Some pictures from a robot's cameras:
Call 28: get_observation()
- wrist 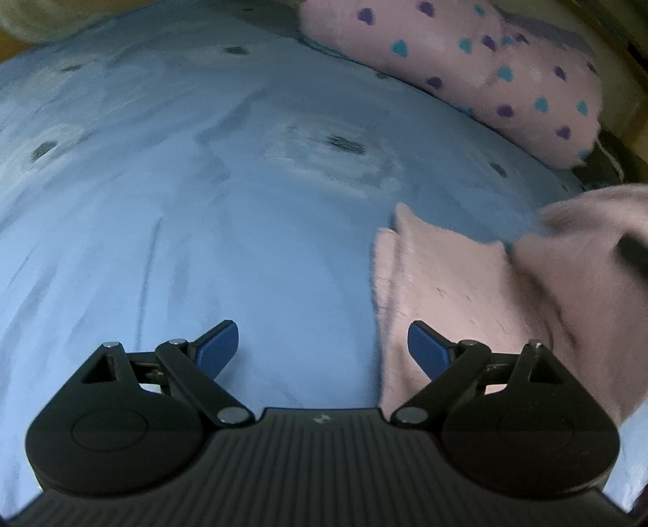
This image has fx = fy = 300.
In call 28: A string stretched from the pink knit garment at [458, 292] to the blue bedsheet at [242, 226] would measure 7.6 inches.
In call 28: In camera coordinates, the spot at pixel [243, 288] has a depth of 8.2 inches.
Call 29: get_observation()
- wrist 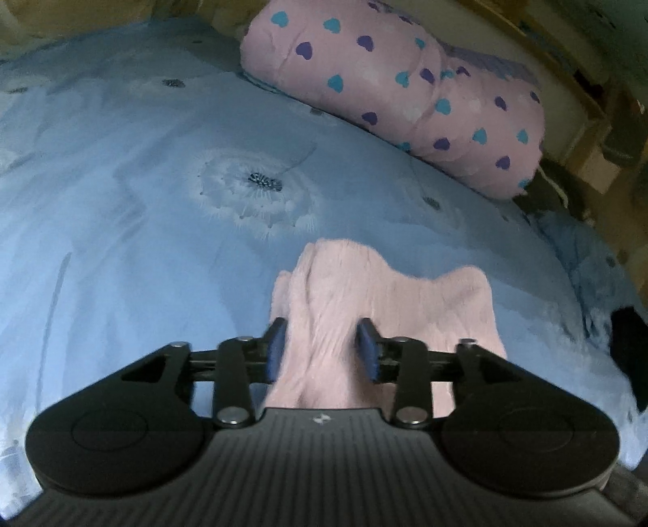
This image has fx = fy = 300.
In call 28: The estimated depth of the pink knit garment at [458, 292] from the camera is 9.8 inches.
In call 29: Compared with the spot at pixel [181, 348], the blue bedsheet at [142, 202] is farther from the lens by 6.3 inches.
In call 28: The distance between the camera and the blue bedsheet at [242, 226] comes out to 9.6 inches.
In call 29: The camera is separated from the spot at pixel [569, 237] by 29.8 inches.
